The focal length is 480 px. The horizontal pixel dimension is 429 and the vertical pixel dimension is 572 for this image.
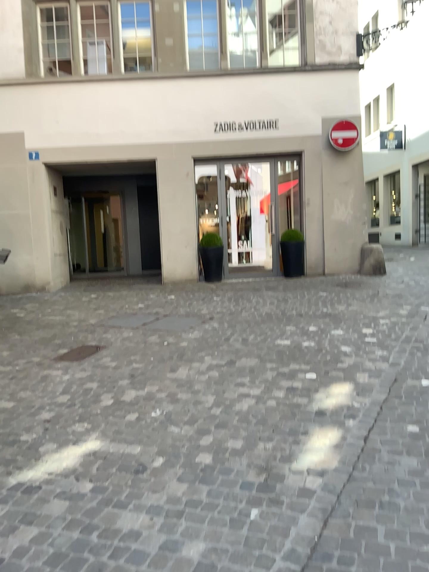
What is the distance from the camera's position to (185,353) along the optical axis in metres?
4.62

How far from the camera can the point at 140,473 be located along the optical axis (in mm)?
2553

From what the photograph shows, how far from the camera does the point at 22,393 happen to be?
12.5 feet

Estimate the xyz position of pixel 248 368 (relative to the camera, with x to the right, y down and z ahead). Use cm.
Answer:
(28, 72, 408)

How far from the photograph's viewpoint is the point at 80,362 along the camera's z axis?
4.51m

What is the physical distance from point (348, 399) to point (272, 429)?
681mm

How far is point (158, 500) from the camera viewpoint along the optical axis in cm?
231

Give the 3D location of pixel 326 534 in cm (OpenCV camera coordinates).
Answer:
(46, 105, 200)

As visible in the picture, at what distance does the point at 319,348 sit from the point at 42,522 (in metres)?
2.95

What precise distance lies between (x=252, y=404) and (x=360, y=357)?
1306 mm

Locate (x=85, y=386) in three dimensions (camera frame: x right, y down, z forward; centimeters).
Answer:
(-106, 83, 387)

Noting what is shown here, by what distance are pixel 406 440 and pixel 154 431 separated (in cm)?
151

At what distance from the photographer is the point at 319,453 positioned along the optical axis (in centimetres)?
264

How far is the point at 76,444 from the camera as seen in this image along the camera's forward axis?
9.57 feet

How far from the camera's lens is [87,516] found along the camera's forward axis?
222cm

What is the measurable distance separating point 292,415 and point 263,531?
1.15 m

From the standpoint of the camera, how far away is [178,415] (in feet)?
10.6
